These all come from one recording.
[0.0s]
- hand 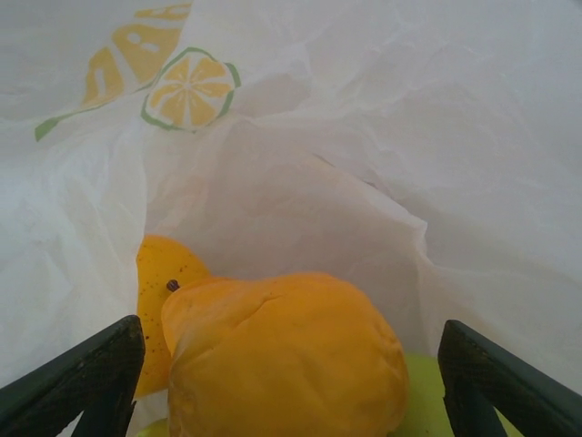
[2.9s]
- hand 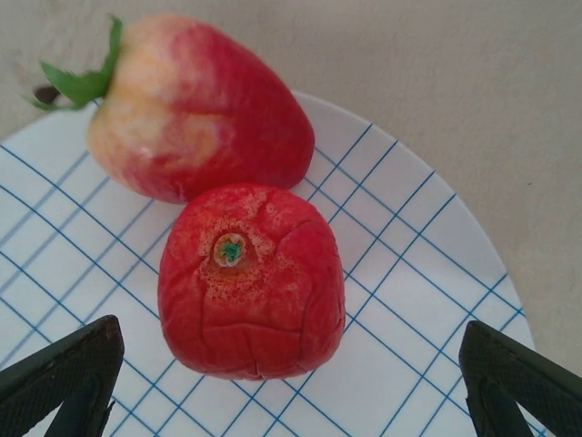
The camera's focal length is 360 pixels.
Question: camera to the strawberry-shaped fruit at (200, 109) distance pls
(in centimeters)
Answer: 10.1

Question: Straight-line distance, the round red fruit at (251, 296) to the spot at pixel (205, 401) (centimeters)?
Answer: 7.6

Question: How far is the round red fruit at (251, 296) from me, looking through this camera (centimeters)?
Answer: 8.5

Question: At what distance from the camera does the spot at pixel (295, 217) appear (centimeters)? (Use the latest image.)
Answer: 9.1

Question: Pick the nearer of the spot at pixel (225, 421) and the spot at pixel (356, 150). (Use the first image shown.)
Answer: spot at pixel (225, 421)

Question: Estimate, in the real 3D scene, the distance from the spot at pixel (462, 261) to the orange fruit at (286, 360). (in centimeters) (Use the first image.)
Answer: 14.4

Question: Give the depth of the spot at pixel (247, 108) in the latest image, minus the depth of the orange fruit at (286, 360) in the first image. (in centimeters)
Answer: 2.4

